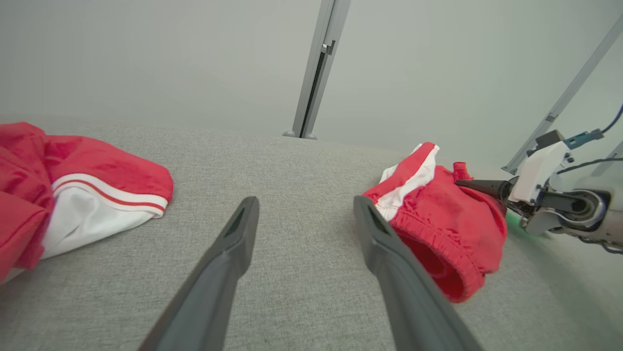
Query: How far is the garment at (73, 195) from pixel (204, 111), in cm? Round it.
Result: 53 centimetres
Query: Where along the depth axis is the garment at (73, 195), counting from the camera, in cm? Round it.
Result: 15 centimetres
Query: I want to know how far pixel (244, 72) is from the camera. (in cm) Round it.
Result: 59 centimetres
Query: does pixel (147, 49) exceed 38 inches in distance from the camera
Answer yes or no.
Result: no
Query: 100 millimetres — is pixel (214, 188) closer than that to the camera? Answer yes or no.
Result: no
